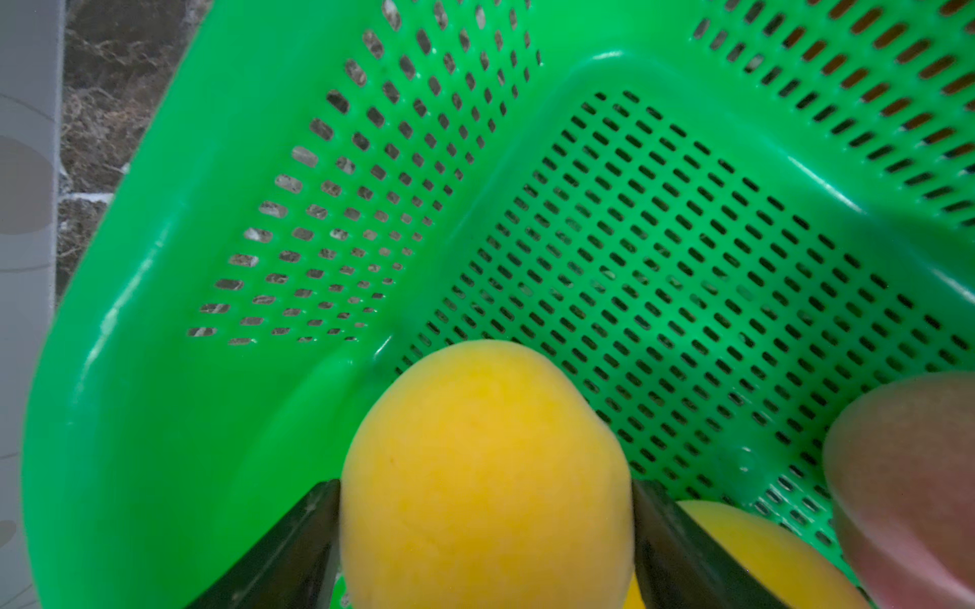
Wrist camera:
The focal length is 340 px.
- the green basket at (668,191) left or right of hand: Right.
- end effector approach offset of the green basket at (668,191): 8.4 cm.
